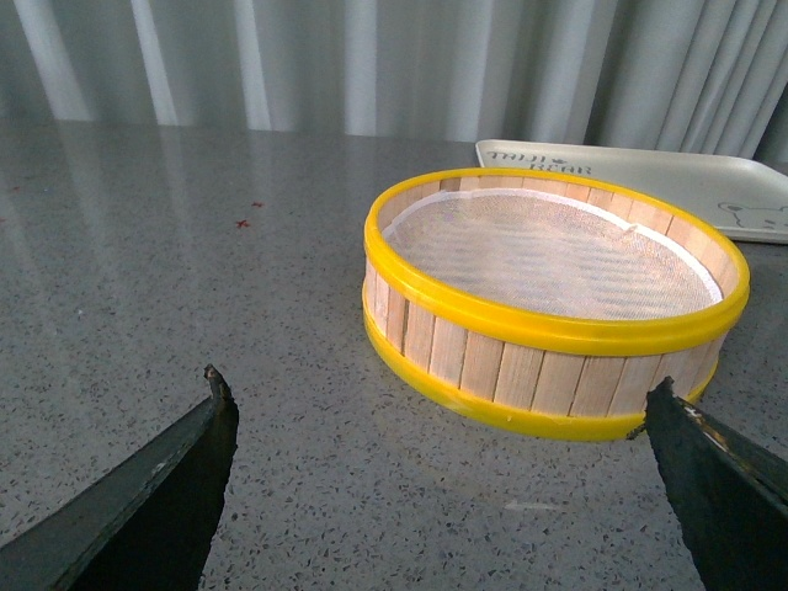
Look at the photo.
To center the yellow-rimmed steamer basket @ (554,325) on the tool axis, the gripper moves 2.3in to the right and 1.6in down.
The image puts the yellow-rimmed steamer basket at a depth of 8.1in.
